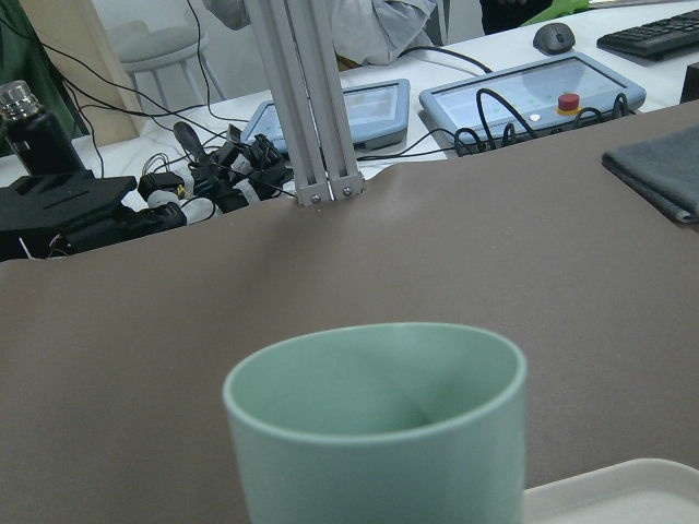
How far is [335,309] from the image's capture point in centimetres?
40.0

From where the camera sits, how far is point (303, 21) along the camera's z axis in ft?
1.379

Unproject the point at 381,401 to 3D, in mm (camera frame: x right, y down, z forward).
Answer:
(11, 49, 183)

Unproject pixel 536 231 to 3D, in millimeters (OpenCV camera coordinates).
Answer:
(157, -28, 428)

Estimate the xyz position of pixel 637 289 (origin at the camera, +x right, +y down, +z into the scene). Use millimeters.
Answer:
(203, 18, 358)

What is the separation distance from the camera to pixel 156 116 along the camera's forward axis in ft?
3.627

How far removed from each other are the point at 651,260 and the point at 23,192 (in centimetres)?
70.4

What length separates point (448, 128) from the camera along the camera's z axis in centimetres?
77.3

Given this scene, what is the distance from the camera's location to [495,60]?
3.387 feet

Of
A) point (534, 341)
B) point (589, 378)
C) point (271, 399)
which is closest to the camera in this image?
point (271, 399)

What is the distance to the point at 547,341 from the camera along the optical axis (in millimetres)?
339

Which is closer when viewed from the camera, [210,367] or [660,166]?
[210,367]

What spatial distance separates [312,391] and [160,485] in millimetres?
189

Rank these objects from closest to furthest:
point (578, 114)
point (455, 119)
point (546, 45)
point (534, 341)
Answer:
point (534, 341)
point (578, 114)
point (455, 119)
point (546, 45)

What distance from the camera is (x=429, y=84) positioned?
1.001m

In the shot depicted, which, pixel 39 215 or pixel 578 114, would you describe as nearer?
pixel 39 215

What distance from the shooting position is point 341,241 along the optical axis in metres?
0.467

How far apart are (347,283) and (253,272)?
0.303 feet

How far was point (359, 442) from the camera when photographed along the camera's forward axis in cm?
12.1

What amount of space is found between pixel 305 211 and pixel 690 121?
405 mm

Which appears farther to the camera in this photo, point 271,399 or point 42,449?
point 42,449

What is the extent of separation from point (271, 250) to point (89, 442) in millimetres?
216

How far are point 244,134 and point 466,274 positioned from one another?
61.9 cm
